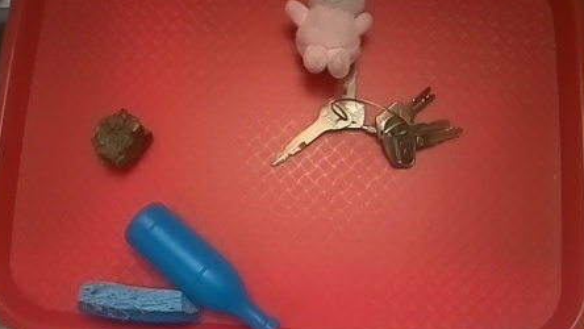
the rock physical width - 0.035 meters
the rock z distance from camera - 0.280 meters
